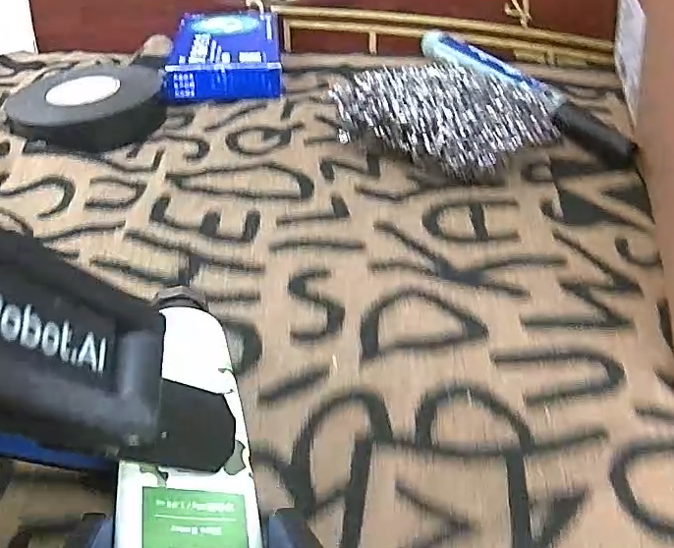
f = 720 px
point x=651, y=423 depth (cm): 19
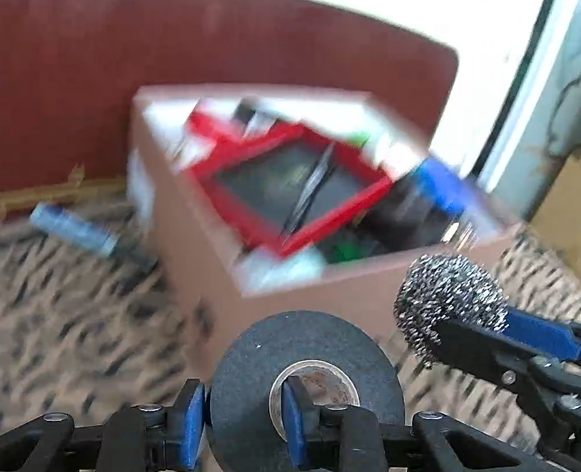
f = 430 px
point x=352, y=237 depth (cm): 32
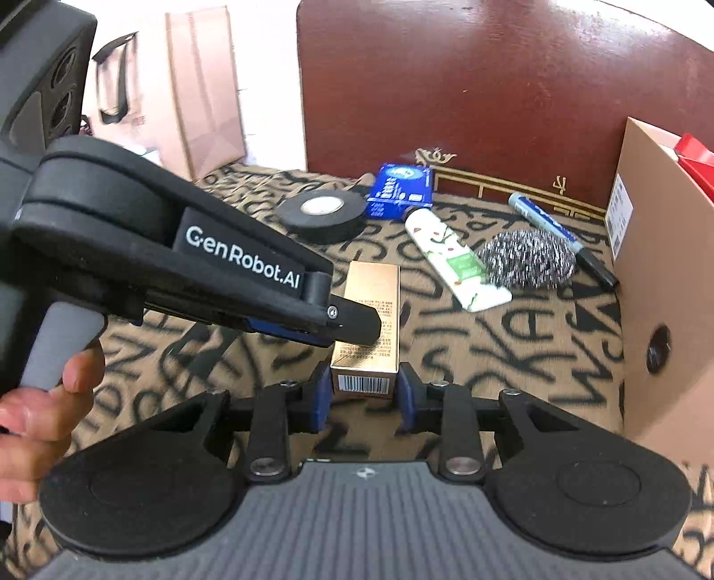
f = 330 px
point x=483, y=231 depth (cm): 28
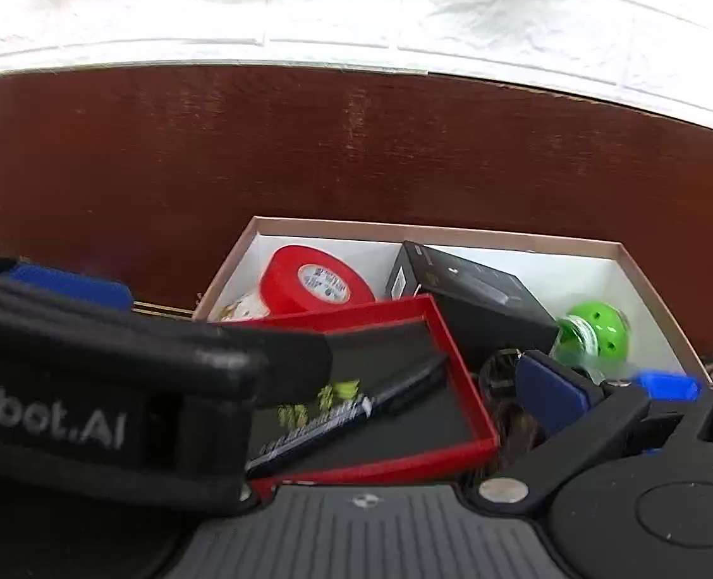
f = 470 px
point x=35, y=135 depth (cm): 35
